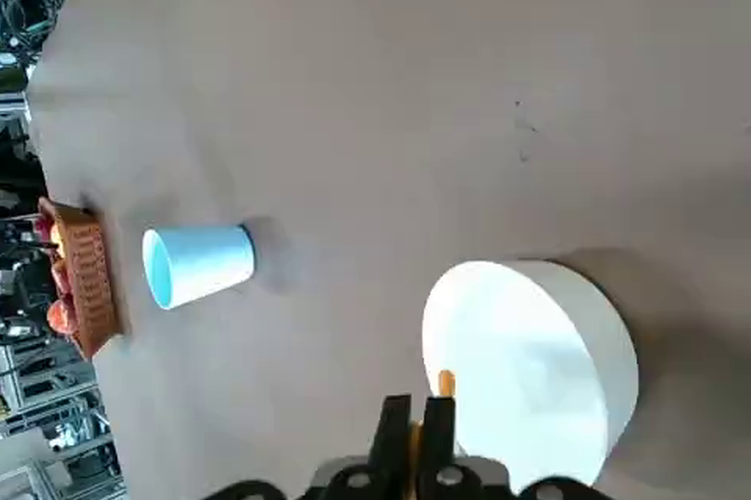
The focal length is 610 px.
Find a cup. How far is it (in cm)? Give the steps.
Position in the image: (196, 261)
Edge pixels: (145, 269), (254, 264)
Apparent span = sqrt((254 - 145)**2 + (269 - 264)**2) = 109 px
Real span ~ 10.1 cm
Depth = focal length * real span / apparent span = 610 * 10.1 / 109 = 56.5 cm
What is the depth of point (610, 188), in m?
0.281
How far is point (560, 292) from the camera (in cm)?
26.6
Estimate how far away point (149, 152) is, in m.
0.780
